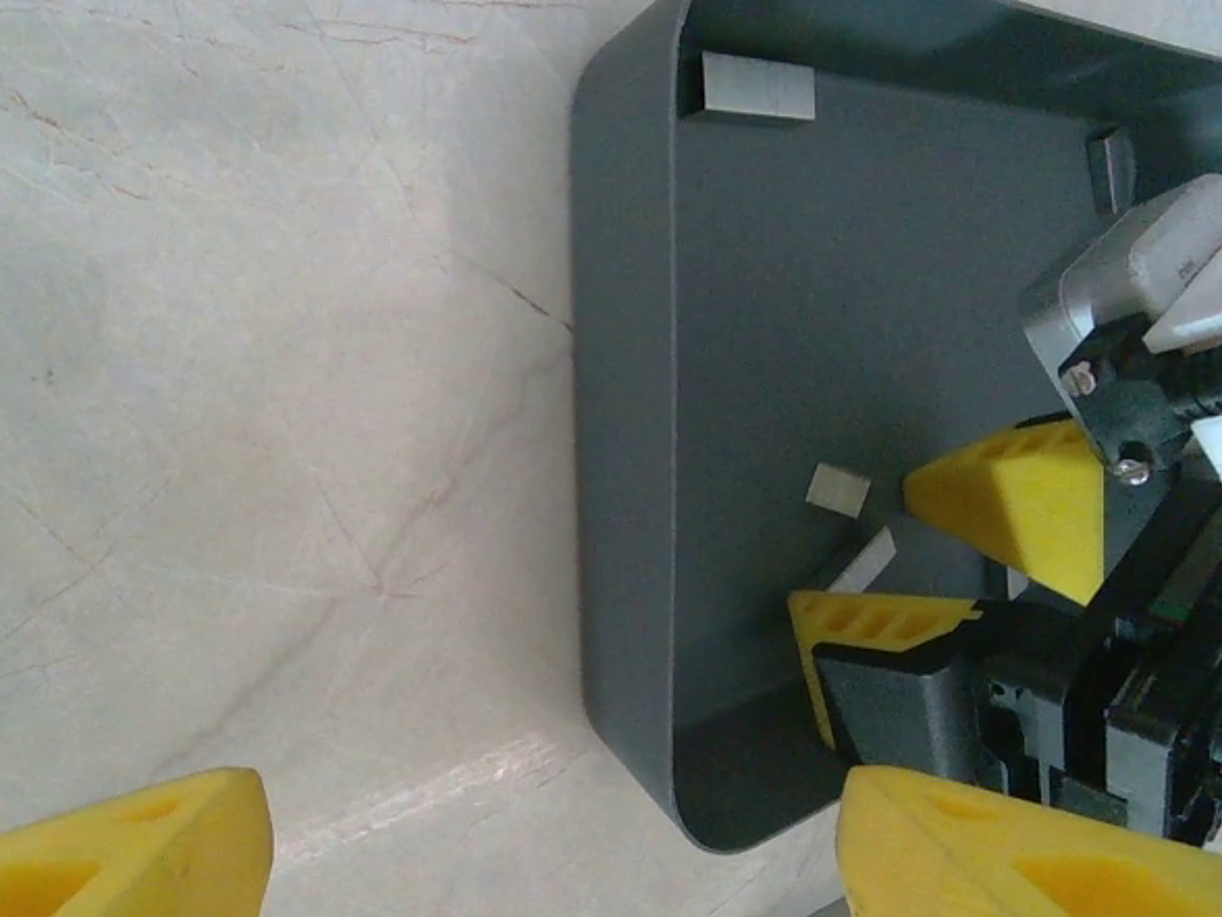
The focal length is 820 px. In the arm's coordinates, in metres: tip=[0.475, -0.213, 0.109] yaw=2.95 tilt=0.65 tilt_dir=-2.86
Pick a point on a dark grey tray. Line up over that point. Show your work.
Dark grey tray: pixel (797, 292)
Where the gripper would land: (312, 618)
Offset right in the picture ≈ 0.131 m
Offset up in the picture ≈ 0.067 m
Picture right, in the arm's axes = (cos(yaw), sin(yaw)) = (cos(2.95), sin(2.95)) = (-0.982, 0.190)
Picture up, in the arm's axes = (-sin(yaw), cos(yaw)) = (-0.190, -0.982)
Move = offset right · picture right + offset up · picture up = 0.131 · (-0.982, 0.190) + 0.067 · (-0.190, -0.982) = (-0.141, -0.041) m
New position = tip + move = (0.475, -0.213) + (-0.141, -0.041) = (0.334, -0.254) m
Length of the move = √((-0.141)² + (-0.041)²) = 0.147 m
Lined up before moving (within 0.02 m)? 0.147 ≥ 0.02, so no
